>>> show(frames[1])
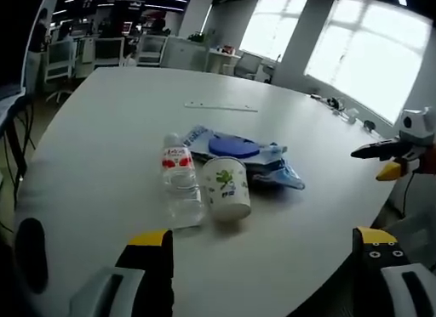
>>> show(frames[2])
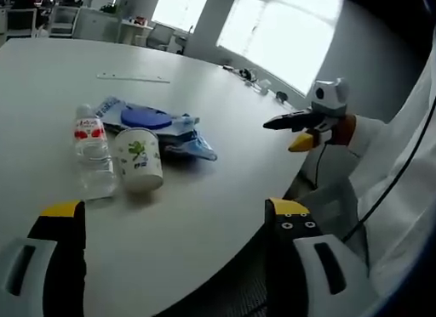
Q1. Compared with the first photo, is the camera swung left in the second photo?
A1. no

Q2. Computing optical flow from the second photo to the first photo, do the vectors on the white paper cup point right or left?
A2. right

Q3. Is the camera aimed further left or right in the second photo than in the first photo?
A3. right

